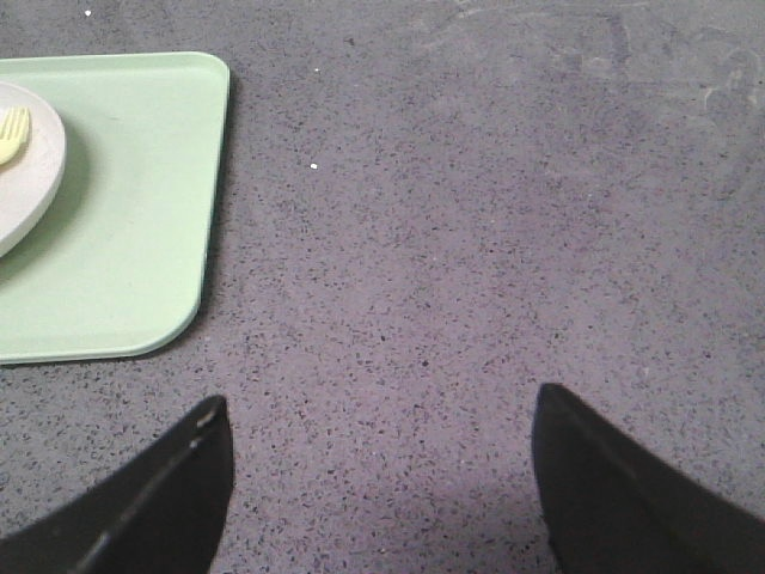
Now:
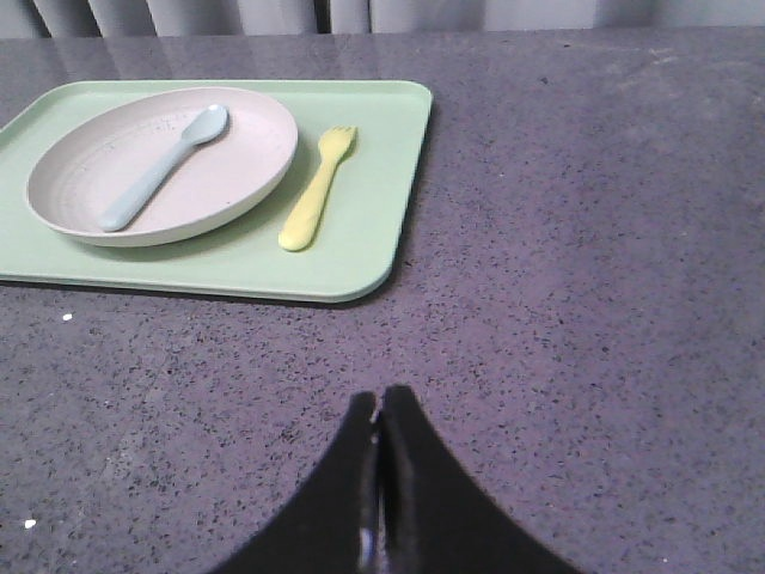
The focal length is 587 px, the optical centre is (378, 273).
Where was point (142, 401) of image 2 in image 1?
out of view
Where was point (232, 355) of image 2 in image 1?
[21, 439]
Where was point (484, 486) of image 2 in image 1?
[317, 544]
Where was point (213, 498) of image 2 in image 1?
out of view
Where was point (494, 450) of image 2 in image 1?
[324, 501]
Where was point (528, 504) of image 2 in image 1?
[361, 554]
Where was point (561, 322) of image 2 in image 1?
[382, 338]
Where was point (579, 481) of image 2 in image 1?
[407, 518]
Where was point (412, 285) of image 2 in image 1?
[227, 315]
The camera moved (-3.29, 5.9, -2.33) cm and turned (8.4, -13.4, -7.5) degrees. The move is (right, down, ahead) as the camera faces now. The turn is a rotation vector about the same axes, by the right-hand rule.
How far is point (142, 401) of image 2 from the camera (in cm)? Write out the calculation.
Same point in image 1: out of view, so can't triangulate
Depth ≈ 31.1 cm
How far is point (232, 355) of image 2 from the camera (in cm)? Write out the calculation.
Same point in image 1: (21, 439)
Lens distortion: small
Without the rotation = (21, 439) rotated by (-8.4, 13.4, 7.5) degrees = (155, 475)
Parallax in y = 475 - 355 = 120 px
Pixels from centre = 475 - 273 = 202 px
Depth = (focal length × move down - pixels from centre × move ahead) / parallax = (587 × 5.9 - 202 × (-2.33)) / 120 = (3463.3 - (-470.66)) / 120 = 3933.96 / 120 = 32.8 cm
